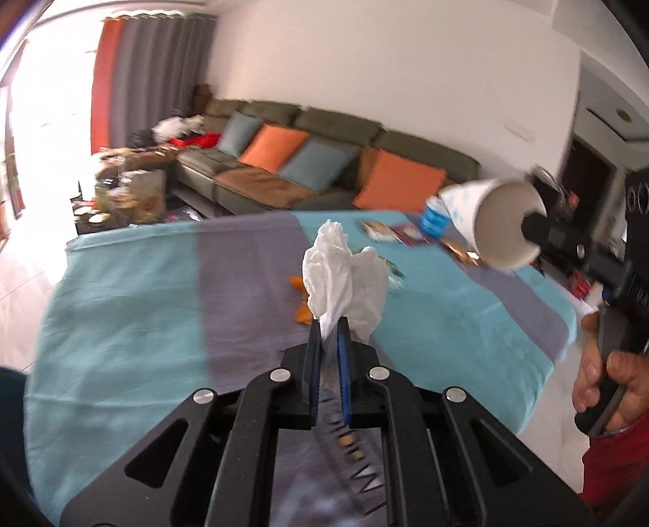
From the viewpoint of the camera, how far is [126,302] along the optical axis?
19.5 cm

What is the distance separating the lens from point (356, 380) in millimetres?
74

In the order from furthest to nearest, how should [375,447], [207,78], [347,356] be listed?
[207,78] → [375,447] → [347,356]

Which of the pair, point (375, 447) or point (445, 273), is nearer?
point (375, 447)

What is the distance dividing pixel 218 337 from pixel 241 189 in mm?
1390

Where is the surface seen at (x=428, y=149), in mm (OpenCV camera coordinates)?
(652, -724, 1395)

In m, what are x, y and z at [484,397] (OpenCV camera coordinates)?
(0.165, 0.142, 0.194)

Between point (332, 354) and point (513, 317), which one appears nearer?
point (332, 354)

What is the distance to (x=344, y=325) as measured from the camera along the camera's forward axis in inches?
4.14

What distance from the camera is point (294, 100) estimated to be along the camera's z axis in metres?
1.997

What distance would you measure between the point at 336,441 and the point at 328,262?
136 millimetres

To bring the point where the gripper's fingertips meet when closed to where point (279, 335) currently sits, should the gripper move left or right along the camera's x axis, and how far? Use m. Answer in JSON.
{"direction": "left", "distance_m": 0.044}

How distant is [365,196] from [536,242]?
4.462ft

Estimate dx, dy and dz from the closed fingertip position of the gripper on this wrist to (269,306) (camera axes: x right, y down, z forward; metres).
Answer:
(-0.059, 0.011, 0.119)

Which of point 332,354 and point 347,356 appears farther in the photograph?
point 332,354

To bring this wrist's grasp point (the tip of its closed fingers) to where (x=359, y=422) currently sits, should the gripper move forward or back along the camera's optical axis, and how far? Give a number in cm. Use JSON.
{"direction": "back", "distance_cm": 6.7}

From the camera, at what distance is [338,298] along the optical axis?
0.113 meters

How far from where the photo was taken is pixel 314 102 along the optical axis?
1.894 meters

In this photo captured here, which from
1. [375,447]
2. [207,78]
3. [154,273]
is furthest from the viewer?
[207,78]

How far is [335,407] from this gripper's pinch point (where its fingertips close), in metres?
0.092

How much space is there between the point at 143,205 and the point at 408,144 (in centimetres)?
154.3

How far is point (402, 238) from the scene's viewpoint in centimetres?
44.6

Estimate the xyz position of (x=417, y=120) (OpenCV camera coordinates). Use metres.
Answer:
(0.647, -1.018, 1.494)

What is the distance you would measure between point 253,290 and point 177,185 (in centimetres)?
223.4

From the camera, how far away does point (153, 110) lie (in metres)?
2.286

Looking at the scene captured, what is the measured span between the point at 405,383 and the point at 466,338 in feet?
0.825

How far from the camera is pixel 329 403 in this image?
0.178m
